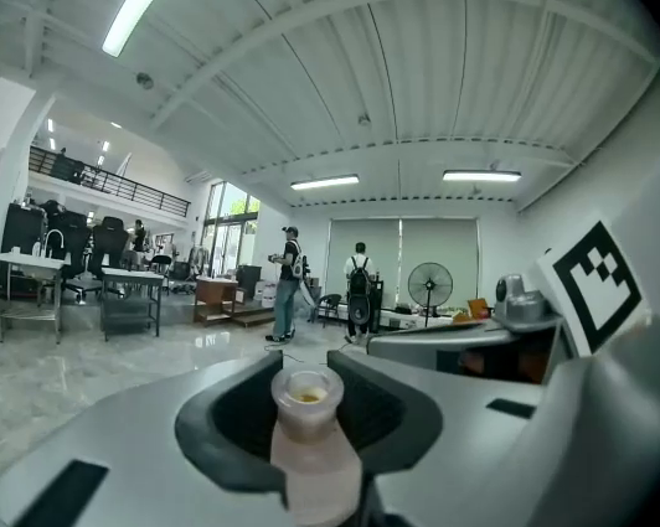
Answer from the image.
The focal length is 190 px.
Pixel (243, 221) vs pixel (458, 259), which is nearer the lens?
pixel (458, 259)
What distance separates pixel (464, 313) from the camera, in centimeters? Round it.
384
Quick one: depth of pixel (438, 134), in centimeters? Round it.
213
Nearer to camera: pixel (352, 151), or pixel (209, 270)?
pixel (352, 151)
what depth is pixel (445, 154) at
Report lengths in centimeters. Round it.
231
